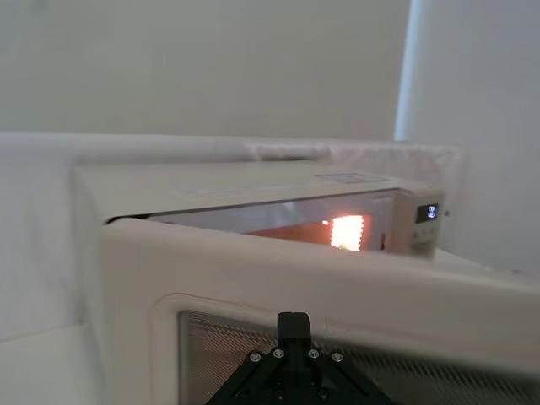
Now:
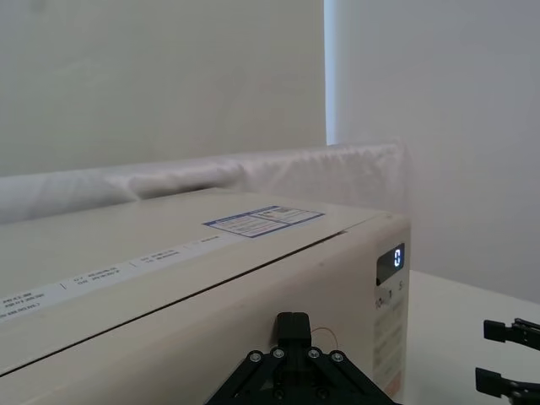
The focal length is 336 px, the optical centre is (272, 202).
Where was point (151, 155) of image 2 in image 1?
[261, 133]
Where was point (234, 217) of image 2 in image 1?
[330, 174]
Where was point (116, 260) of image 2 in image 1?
[277, 182]
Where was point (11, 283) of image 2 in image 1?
[235, 183]
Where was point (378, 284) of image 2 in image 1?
[415, 223]
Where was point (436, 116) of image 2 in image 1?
[498, 125]
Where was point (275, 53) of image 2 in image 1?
[361, 60]
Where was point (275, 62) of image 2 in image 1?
[360, 68]
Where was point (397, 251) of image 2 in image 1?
[433, 207]
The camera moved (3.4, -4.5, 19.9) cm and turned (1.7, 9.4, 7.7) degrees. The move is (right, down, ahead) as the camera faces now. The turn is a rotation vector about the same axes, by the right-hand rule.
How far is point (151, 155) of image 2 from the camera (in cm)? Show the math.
Match in image 1: (261, 133)
Lens distortion: small
Corrected for the turn = (261, 133) rotated by (-1.7, -9.4, -7.7) degrees = (197, 148)
Parallax in x = 197 - 151 = 46 px
Pixels from centre = 197 - 272 = -75 px
Depth = (focal length · move right - pixels from centre · move ahead) / parallax = (336 · 3.4 - (-75) · 19.9) / 46 = (1142.4 - (-1492.5)) / 46 = 2634.9 / 46 = 57.3 cm
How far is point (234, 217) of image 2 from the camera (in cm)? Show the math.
Match in image 1: (330, 174)
Lens distortion: small
Corrected for the turn = (330, 174) rotated by (-1.7, -9.4, -7.7) degrees = (271, 181)
Parallax in x = 271 - 234 = 37 px
Pixels from centre = 271 - 272 = -1 px
Depth = (focal length · move right - pixels from centre · move ahead) / parallax = (336 · 3.4 - (-1) · 19.9) / 37 = (1142.4 - (-19.9)) / 37 = 1162.3 / 37 = 31.4 cm
